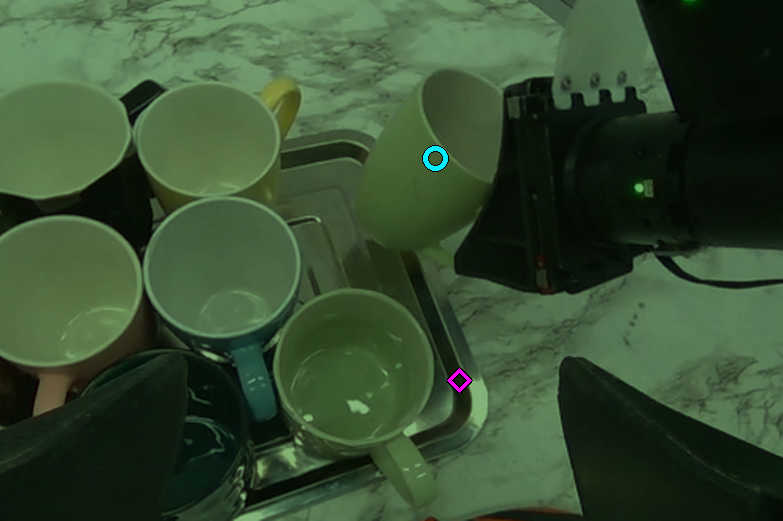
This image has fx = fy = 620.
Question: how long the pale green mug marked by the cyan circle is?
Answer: Approximately 11.5 cm.

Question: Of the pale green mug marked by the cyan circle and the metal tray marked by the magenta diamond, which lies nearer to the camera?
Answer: The pale green mug sits closer.

